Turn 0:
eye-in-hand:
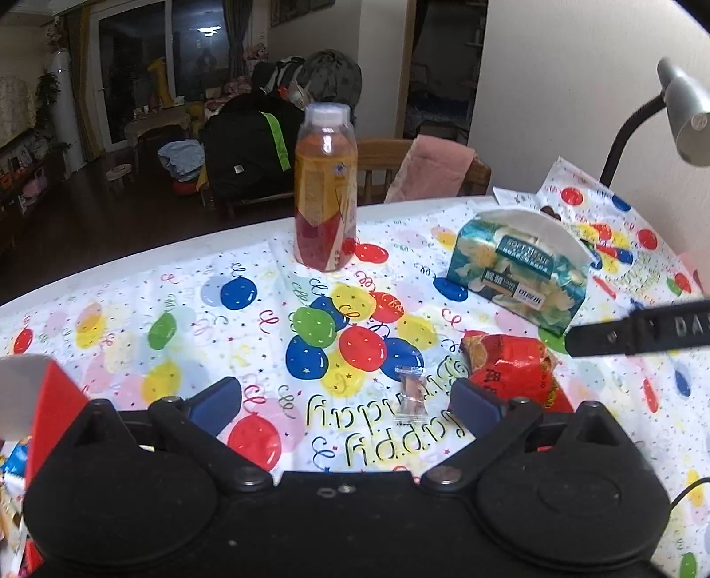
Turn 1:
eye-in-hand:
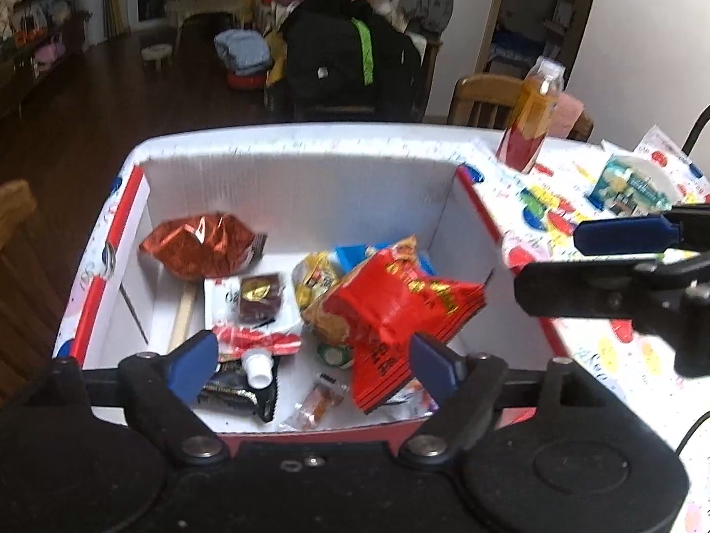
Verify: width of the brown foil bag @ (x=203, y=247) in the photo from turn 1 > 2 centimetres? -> Yes.
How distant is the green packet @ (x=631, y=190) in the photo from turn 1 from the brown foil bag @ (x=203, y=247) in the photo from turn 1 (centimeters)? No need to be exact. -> It comes to 62 centimetres.
